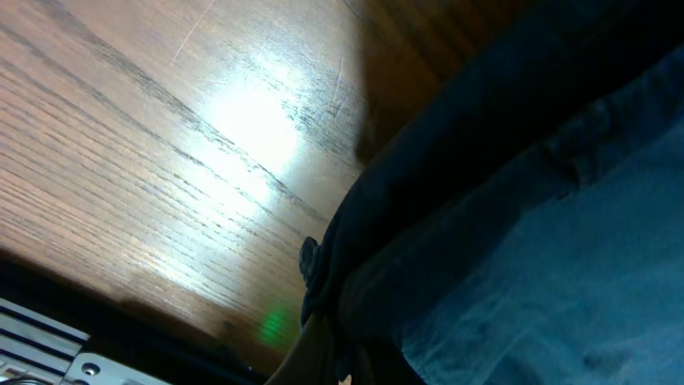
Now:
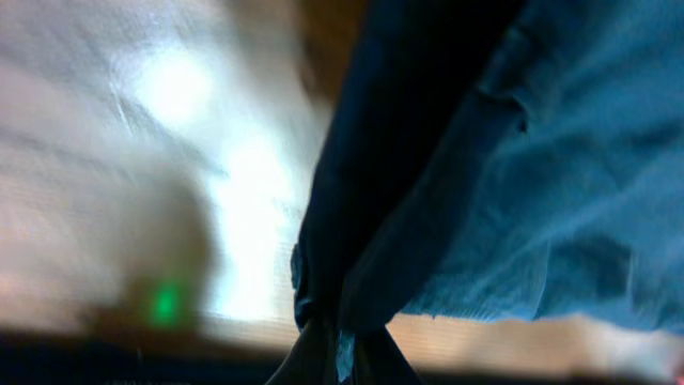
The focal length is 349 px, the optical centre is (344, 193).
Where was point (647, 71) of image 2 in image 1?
out of view
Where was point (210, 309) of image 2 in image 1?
hidden
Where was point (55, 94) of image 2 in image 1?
[319, 158]
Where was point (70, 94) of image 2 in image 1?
[330, 161]
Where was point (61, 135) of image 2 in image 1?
[304, 187]
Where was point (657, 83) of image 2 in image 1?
out of view
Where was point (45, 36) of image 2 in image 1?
[340, 120]
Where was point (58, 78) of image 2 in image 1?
[329, 148]
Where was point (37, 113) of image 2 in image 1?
[298, 168]
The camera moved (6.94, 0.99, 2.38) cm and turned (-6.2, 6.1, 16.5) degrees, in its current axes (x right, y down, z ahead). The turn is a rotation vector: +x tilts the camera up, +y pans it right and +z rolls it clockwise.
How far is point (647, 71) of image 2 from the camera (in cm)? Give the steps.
In image 1: out of view, so can't triangulate
Depth by eye: about 15.3 cm
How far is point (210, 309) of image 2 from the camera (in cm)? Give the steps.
In image 1: hidden, so can't triangulate
Depth by eye: about 20.1 cm
